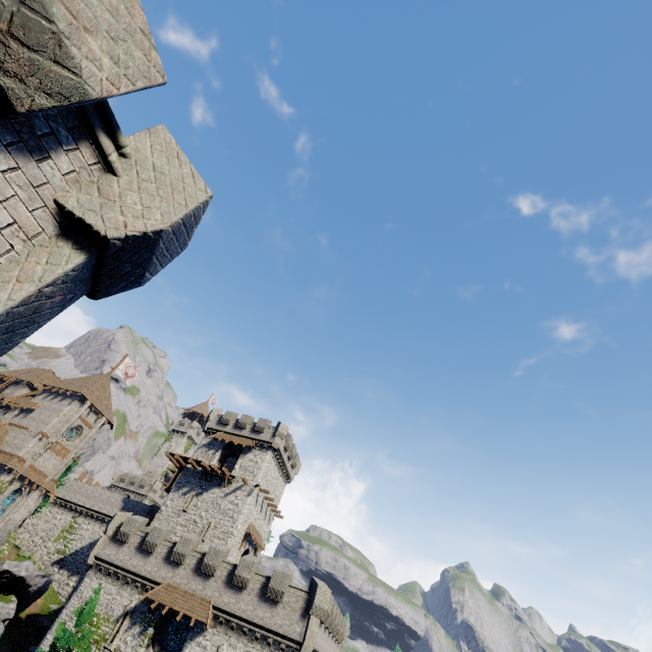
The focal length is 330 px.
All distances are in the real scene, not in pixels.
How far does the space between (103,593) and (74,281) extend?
3577 centimetres

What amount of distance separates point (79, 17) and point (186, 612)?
33293 mm

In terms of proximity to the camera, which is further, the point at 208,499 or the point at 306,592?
the point at 208,499

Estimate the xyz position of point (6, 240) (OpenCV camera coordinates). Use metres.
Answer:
(-3.00, -0.80, 3.06)

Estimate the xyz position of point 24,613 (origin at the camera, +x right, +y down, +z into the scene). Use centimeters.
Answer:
(-3099, 2963, 3356)

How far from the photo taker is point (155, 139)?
462 centimetres

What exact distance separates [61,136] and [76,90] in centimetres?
59

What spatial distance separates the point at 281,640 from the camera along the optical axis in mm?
23219

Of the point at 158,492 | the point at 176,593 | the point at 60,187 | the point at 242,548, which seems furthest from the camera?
the point at 158,492

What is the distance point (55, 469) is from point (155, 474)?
1555 inches

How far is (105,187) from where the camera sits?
379 centimetres

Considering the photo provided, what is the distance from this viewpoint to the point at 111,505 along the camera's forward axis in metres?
44.9

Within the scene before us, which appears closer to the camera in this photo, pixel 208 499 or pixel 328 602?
pixel 328 602

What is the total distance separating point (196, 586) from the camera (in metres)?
26.1

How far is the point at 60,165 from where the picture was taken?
3.42 m

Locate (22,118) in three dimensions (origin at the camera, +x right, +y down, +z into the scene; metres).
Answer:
(-2.86, -1.96, 3.07)

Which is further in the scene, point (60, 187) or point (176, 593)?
point (176, 593)

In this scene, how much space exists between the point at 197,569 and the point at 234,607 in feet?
14.6

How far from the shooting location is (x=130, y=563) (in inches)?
1095

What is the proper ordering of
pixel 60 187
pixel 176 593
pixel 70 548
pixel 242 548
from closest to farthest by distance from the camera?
1. pixel 60 187
2. pixel 176 593
3. pixel 242 548
4. pixel 70 548

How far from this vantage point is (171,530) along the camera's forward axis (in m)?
29.8

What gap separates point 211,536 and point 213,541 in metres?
0.58

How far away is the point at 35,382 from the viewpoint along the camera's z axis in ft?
138
